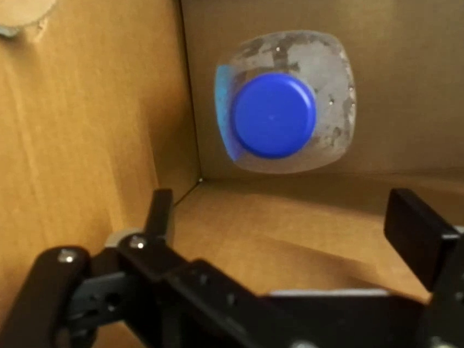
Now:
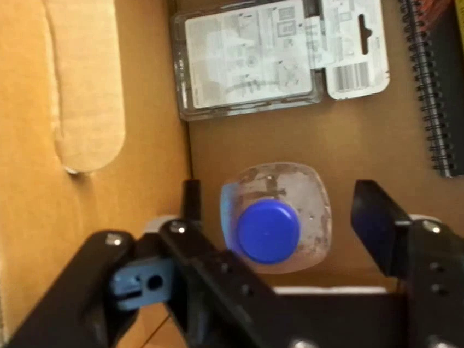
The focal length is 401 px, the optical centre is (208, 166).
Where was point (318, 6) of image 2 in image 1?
out of view
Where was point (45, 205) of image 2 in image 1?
out of view
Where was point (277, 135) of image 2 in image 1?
[290, 11]
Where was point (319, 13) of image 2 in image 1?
out of view
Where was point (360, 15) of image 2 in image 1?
out of view
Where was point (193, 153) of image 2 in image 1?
[188, 35]
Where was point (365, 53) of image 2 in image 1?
out of view
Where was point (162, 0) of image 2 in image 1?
out of view
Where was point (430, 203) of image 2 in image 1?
out of view
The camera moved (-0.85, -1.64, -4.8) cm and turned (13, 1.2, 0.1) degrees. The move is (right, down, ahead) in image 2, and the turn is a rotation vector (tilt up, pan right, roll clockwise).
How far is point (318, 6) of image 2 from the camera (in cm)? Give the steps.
Same point in image 1: out of view, so can't triangulate
Depth by eye ≈ 33.0 cm
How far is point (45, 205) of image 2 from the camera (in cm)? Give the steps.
Same point in image 1: out of view, so can't triangulate
Depth by eye ≈ 16.2 cm
